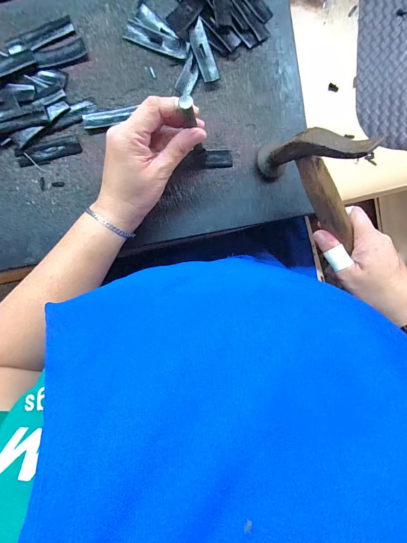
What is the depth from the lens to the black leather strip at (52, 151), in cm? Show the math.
Edges: (17, 161), (79, 142)
Physical size across the line of sight ≈ 7.2 cm
Apparent size = √((79 − 17)² + (161 − 142)²) = 65 px
Focal length ≈ 280 px
Depth = focal length × physical size / apparent size = 280 × 7.2 / 65 = 31.0 cm
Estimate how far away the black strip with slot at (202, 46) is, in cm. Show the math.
Edges: (197, 18), (218, 80)
Physical size across the line of sight ≈ 7.3 cm
Apparent size = √((218 − 197)² + (80 − 18)²) = 65 px
Depth = focal length × physical size / apparent size = 280 × 7.3 / 65 = 31.4 cm
